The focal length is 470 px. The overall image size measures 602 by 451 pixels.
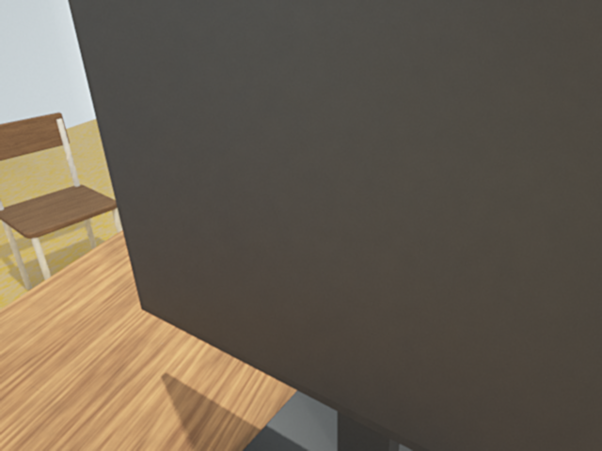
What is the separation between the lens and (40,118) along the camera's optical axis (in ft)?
7.486

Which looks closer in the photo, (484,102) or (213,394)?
(484,102)

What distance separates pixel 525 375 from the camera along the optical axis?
0.299 meters

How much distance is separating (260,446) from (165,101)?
1.153 feet

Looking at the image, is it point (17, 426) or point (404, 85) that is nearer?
point (404, 85)

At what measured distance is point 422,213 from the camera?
29.7 cm

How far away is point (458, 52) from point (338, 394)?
0.990ft

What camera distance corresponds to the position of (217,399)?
0.550m

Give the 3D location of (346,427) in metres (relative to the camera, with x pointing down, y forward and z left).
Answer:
(0.193, 0.446, -0.044)

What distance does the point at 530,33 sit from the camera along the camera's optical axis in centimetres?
22.4

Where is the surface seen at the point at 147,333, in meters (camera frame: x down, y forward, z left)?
(0.153, 0.664, 0.219)

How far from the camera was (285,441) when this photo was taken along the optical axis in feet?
1.590

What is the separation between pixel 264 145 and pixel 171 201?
5.69 inches

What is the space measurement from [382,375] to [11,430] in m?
0.430

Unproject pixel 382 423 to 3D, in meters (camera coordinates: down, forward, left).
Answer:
(0.169, 0.399, -0.070)

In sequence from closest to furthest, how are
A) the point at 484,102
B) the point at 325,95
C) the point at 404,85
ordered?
the point at 484,102 < the point at 404,85 < the point at 325,95

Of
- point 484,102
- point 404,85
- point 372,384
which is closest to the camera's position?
point 484,102

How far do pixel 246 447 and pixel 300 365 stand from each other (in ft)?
0.397

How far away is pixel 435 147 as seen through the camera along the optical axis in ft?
0.899

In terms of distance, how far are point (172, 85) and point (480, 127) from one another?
251 mm

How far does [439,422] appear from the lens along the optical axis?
1.178 feet

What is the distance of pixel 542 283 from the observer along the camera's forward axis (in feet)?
0.882
